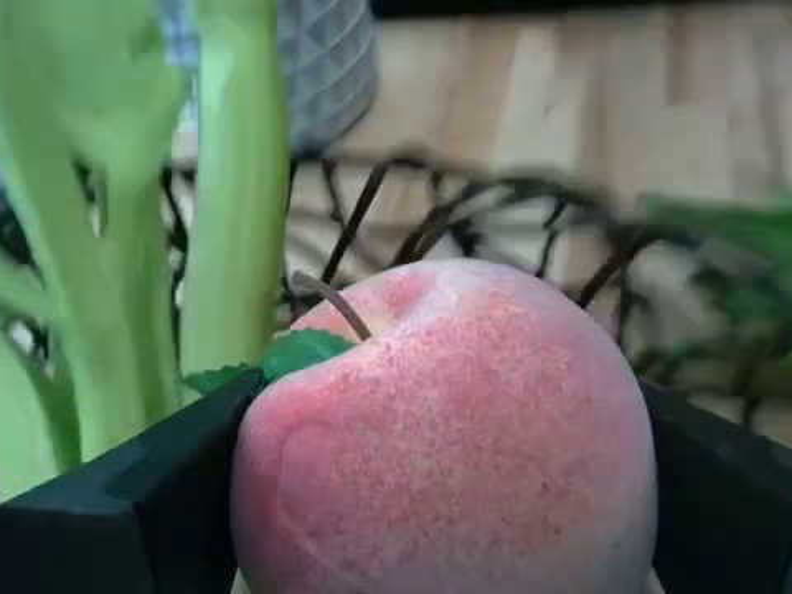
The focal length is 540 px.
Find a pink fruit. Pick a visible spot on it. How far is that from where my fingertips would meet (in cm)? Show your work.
Where the fingertips would meet: at (437, 396), depth ≈ 11.0 cm
Pink fruit: at (441, 436), depth ≈ 7.2 cm
Forward = object depth - fingertip depth = 7.2 - 11.0 = -3.8 cm
Right of the fingertips ≈ -0.3 cm
Down from the fingertips ≈ -0.1 cm
Total distance = √(forward² + right² + down²) = √((-3.8)² + (-0.3)² + (-0.1)²) = 3.8 cm
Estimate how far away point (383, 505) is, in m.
0.071
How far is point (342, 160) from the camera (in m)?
0.308
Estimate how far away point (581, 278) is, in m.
0.235
